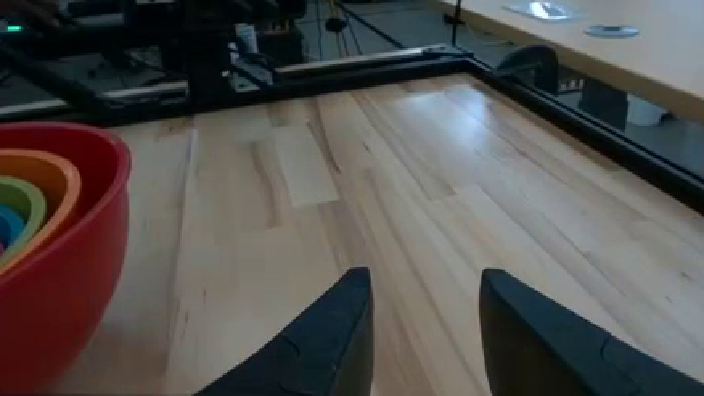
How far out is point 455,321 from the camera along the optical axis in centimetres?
31.4

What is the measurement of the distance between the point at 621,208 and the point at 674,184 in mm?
53

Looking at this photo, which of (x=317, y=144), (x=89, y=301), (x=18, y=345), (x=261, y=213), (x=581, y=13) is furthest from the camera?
(x=581, y=13)

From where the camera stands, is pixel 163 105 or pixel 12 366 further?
pixel 163 105

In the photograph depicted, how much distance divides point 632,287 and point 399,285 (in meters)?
0.149

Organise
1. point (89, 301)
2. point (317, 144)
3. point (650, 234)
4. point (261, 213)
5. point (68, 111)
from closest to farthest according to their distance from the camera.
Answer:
1. point (89, 301)
2. point (650, 234)
3. point (261, 213)
4. point (317, 144)
5. point (68, 111)

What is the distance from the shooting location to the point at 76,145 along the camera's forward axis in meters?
0.342

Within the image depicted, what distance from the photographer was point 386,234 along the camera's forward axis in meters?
0.406

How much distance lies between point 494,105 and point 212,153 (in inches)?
13.51

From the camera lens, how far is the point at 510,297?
0.289 ft

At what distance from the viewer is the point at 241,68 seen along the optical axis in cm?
74.3

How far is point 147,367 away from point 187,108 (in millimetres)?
473

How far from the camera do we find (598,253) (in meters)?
0.357

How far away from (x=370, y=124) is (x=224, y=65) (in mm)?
226

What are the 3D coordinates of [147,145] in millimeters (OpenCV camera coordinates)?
(-243, -62, 626)

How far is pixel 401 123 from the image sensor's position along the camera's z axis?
61.5cm

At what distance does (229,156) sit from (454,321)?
347 mm

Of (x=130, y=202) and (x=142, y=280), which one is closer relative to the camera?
(x=142, y=280)

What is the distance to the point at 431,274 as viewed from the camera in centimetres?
35.6

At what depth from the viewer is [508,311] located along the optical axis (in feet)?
0.277

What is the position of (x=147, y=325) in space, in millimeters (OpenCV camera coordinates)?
(-132, 83, 340)

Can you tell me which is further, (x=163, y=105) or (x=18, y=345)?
(x=163, y=105)

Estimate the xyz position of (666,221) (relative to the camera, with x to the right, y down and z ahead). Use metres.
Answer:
(0.237, 0.018, 0.381)
